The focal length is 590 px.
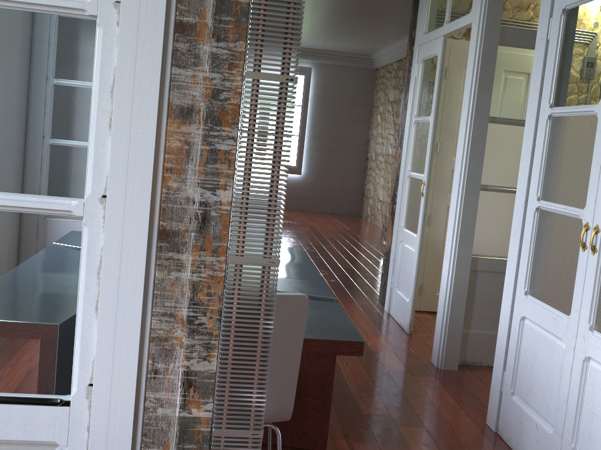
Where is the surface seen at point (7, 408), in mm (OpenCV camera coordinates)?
(-648, 405, 1328)

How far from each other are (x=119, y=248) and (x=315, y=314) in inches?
49.5

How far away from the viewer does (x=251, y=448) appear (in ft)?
4.48

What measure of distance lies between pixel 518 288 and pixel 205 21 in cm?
222

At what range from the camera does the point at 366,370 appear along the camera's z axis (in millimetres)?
3675

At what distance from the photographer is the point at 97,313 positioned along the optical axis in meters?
1.32

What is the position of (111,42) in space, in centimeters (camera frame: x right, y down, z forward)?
(-40, -39, 123)

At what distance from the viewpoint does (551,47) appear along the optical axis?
2.72 metres

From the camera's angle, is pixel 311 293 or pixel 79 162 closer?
pixel 79 162

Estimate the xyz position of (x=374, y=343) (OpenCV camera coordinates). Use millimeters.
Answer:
(509, 819, 4175)

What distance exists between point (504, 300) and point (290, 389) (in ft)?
5.19

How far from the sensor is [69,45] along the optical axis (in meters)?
1.24

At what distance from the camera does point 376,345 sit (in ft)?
13.6

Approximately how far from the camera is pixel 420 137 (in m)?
4.52

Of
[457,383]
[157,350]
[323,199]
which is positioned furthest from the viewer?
[323,199]

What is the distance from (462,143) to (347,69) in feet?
25.0

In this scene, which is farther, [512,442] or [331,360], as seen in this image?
[512,442]

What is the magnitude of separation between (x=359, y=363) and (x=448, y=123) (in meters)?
2.19

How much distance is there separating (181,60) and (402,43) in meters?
8.29

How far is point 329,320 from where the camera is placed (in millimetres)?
2363

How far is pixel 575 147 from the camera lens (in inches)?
99.6

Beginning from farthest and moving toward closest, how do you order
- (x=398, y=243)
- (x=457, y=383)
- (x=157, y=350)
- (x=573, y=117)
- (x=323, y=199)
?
(x=323, y=199) > (x=398, y=243) > (x=457, y=383) > (x=573, y=117) > (x=157, y=350)

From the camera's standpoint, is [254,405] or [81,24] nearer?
[81,24]
